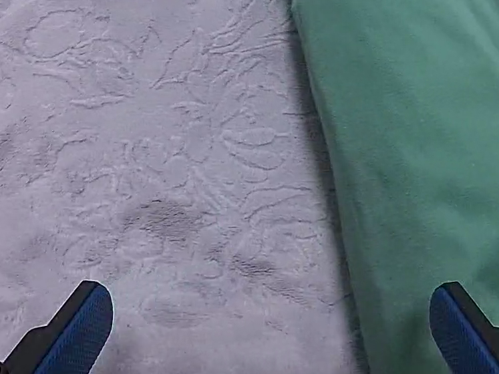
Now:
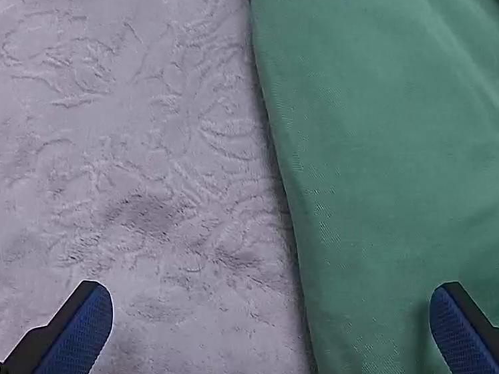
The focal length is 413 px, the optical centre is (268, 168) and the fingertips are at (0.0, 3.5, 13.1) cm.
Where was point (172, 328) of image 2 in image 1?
[187, 333]
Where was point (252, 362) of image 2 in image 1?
[264, 368]
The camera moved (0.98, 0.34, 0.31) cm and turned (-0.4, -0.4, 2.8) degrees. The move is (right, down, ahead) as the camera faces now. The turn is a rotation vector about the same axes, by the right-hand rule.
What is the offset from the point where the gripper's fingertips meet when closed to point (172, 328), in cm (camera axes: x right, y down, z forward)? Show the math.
Same point in image 1: (187, 333)
Lens distortion: too large to triangulate
Estimated depth ≈ 14.9 cm
Right of the camera ≈ -3.7 cm
Down from the camera ≈ 6.2 cm
From the fingertips = (right, down, depth) - fingertips = (-3.7, 6.2, 14.9) - (0.0, 3.5, 13.1) = (-3.7, 2.7, 1.8) cm
If I closed now, would that point be between the fingertips? no
